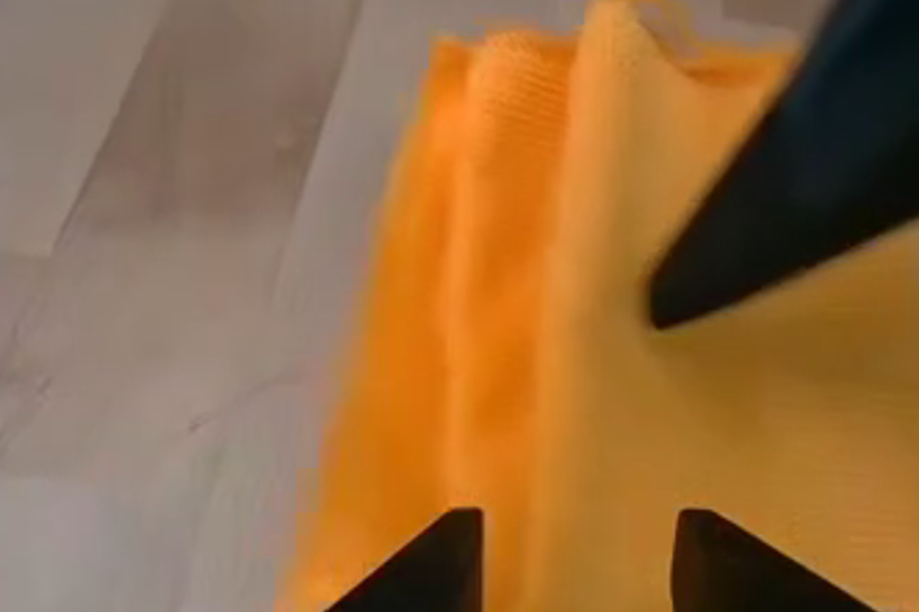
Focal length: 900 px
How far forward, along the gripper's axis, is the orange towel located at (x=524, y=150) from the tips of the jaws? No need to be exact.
about 8 cm
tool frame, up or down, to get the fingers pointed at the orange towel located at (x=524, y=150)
up
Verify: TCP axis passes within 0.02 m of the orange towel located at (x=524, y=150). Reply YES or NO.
NO
